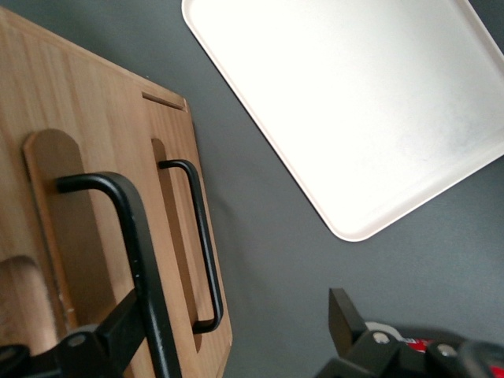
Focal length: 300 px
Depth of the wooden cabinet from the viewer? roughly 0.201 metres
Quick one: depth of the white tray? roughly 0.372 metres
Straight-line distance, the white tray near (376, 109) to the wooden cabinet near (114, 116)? roughly 0.301 metres
